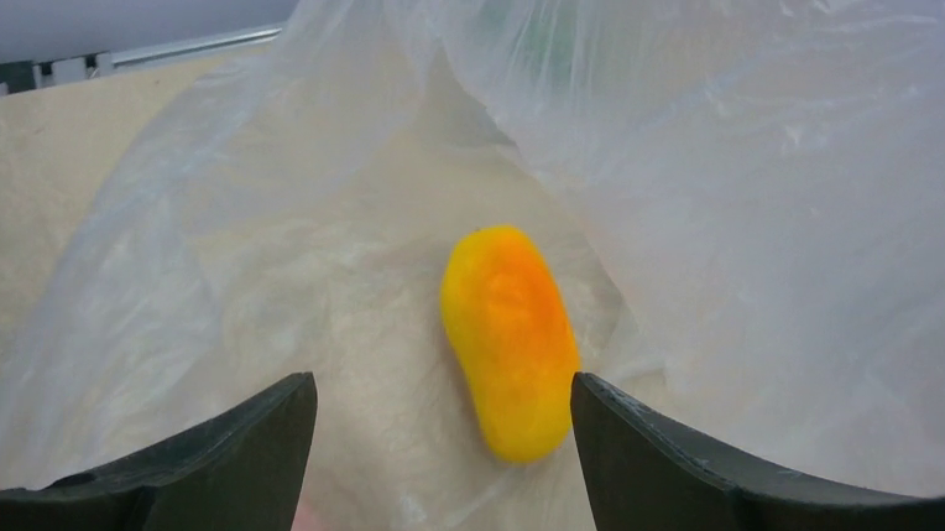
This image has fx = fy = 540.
hey, in this photo is the orange-yellow fake fruit located at 508,343 on the left or right side of the bag located at 720,176?
left
Does the orange-yellow fake fruit located at 508,343 span more than 3 inches in width?
No
In the image, should the bag located at 720,176 move up or down to reach the orange-yellow fake fruit located at 508,343?
down
To end up at the orange-yellow fake fruit located at 508,343, does the bag located at 720,176 have to move farther from the camera or closer to it?
closer
